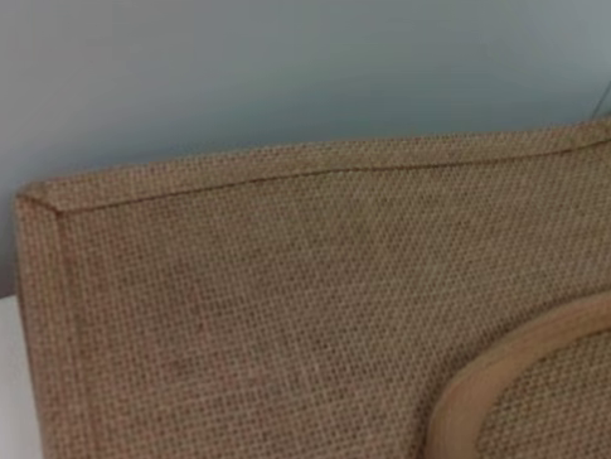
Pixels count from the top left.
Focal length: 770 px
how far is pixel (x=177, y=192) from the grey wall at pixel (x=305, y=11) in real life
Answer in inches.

Somewhere around 3.0 inches.

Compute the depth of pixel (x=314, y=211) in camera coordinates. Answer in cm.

Pixel (x=314, y=211) sits about 26.7 centimeters away.

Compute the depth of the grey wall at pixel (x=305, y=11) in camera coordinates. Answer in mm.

257 millimeters or so.

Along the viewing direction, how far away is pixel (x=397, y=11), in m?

That's 0.274 meters.

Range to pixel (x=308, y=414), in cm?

Its depth is about 22.6 centimeters.

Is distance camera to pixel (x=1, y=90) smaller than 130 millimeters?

No.

